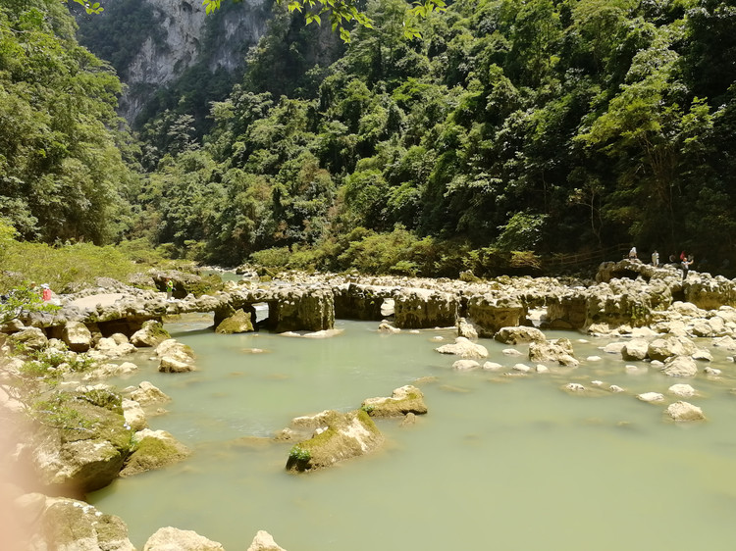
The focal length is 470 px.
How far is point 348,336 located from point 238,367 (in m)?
3.67

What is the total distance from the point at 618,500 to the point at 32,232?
64.7 feet

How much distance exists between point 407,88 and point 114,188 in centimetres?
2698

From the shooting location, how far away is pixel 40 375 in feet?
12.1

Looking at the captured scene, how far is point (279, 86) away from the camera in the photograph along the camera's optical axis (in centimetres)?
6188

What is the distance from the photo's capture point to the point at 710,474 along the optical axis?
15.1ft

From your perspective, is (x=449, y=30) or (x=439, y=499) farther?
(x=449, y=30)

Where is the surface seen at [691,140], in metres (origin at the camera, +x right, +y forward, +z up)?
(10.23, 14.74, 4.27)

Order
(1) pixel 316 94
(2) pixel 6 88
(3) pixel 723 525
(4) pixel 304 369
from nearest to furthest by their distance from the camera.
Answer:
(3) pixel 723 525
(4) pixel 304 369
(2) pixel 6 88
(1) pixel 316 94

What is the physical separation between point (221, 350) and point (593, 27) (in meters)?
21.9

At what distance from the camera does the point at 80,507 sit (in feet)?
10.3

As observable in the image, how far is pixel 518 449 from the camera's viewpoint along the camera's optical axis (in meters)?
5.26

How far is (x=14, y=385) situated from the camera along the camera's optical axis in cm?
342

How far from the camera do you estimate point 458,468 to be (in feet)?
15.8

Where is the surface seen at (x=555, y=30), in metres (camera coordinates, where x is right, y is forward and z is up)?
(9.92, 24.59, 12.92)

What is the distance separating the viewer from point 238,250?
3906 centimetres

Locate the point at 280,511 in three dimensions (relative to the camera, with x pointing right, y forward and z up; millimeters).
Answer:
(-749, 3975, -2013)

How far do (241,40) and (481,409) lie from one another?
83610 mm

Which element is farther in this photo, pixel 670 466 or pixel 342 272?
pixel 342 272

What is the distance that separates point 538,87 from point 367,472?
80.7 ft

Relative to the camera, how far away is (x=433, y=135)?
2908 centimetres

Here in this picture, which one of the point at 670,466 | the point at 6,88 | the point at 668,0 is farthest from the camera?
the point at 668,0

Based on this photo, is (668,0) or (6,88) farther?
(668,0)
